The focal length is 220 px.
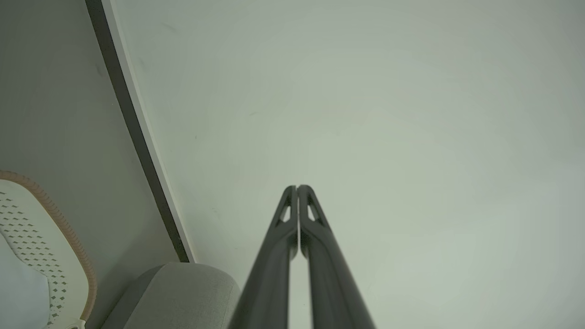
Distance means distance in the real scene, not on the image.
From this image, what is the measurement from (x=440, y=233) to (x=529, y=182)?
1.071 ft

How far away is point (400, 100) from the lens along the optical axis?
0.60m

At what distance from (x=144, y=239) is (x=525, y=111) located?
1219mm

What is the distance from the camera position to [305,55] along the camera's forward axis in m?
0.55

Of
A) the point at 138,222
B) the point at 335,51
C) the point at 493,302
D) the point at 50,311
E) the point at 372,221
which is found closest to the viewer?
the point at 50,311

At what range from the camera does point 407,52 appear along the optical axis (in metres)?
0.54

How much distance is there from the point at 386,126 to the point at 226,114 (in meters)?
0.46

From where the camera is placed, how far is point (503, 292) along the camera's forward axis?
1.02m

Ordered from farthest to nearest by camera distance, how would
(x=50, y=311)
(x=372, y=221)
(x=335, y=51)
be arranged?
(x=372, y=221), (x=335, y=51), (x=50, y=311)

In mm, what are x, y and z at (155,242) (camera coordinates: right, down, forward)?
(-497, 246, 791)

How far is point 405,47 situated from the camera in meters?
0.53

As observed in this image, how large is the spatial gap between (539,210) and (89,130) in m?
1.43

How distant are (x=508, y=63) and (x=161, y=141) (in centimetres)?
97.6

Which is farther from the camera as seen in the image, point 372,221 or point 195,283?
point 372,221

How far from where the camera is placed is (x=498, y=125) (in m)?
0.62

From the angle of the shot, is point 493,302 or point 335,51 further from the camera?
point 493,302

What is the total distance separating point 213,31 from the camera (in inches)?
20.60

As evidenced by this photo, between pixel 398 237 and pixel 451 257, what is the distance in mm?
276

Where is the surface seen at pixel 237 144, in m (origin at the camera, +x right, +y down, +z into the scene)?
(-0.169, -0.090, 0.673)

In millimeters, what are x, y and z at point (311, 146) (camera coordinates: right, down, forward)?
(56, -83, 674)

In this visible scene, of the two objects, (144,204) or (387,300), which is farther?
(387,300)

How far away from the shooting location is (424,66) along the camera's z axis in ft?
1.81

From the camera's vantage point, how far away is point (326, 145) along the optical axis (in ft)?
2.20
